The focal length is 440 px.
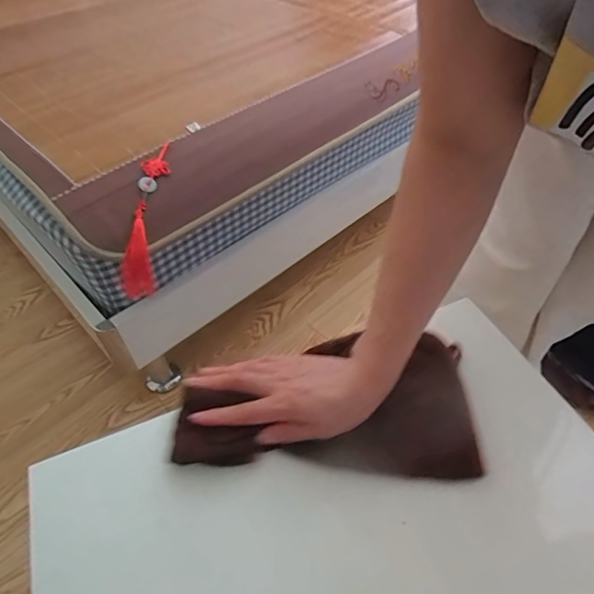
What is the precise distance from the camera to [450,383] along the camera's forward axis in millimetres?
437

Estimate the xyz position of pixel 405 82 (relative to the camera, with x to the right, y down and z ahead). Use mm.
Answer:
(235, -465, 960)

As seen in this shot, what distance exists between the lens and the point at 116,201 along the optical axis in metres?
0.655

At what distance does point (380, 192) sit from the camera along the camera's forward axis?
1126mm

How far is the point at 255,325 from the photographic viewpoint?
3.596ft

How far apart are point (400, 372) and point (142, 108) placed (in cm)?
68.8

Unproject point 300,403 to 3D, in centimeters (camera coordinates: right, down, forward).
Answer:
(0.4, 9.7, 40.4)

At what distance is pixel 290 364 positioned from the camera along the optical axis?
0.437 meters

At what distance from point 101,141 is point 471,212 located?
2.055ft

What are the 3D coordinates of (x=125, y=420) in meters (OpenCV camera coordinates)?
(-0.365, 0.262, 0.942)

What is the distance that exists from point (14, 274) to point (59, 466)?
97.0 centimetres

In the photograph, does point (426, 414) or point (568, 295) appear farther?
point (568, 295)

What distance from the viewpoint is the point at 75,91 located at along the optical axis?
0.860 meters

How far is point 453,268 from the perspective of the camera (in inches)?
15.30

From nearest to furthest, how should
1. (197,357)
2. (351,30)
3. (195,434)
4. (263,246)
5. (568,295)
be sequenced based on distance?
(195,434)
(568,295)
(263,246)
(197,357)
(351,30)

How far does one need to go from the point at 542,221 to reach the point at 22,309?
115.8 centimetres

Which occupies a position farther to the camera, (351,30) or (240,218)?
(351,30)

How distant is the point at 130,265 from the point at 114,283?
0.045 metres

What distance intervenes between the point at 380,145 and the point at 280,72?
0.902ft

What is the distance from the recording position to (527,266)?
58.1 cm

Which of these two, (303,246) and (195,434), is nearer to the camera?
(195,434)

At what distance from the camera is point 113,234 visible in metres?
0.638

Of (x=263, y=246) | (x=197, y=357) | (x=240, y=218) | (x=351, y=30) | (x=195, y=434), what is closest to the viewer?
(x=195, y=434)
